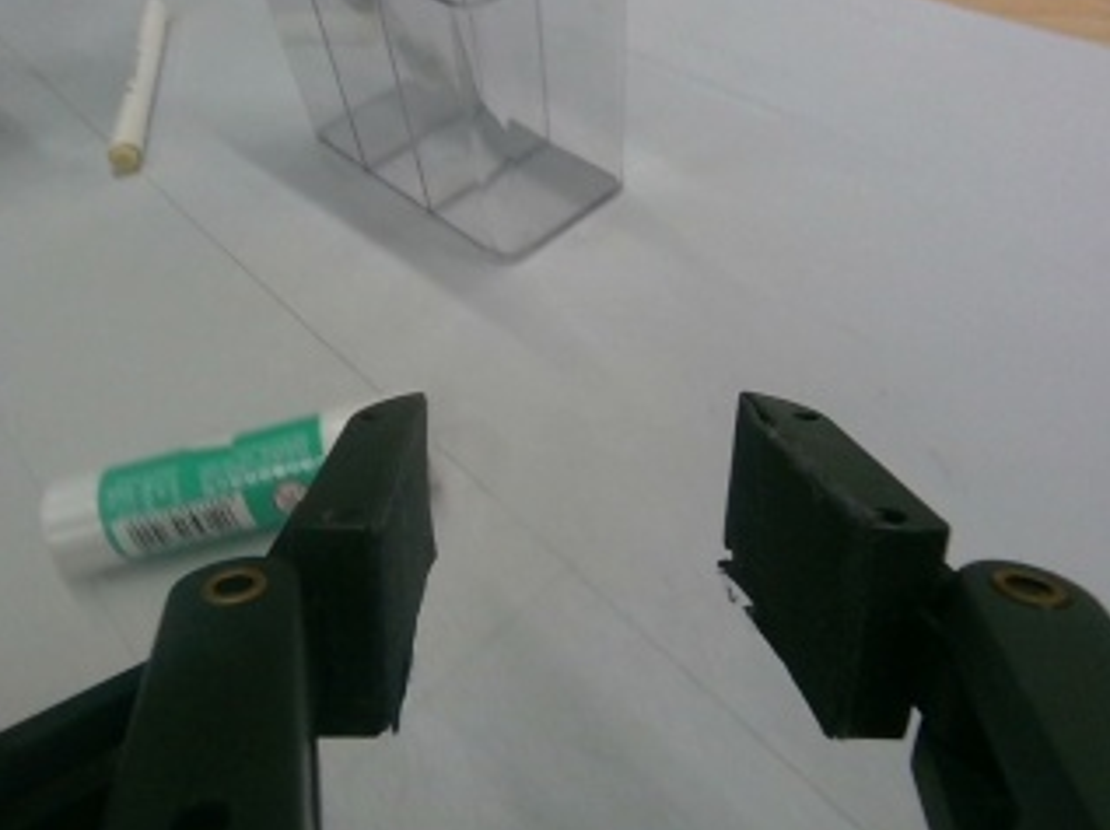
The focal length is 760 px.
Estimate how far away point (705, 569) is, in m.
0.182
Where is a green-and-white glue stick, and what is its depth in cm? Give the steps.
Location: (187, 499)
Opposite edges: (194, 449), (217, 540)
Span in the image = √((217 − 194)² + (540 − 449)²) = 94 px
True span ≈ 2.3 cm
Depth = focal length × true span / span in the image = 760 × 2.3 / 94 = 18.6 cm
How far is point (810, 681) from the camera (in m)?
0.082
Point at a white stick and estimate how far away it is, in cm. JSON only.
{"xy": [131, 131], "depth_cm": 32.0}
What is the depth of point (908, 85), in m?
0.291
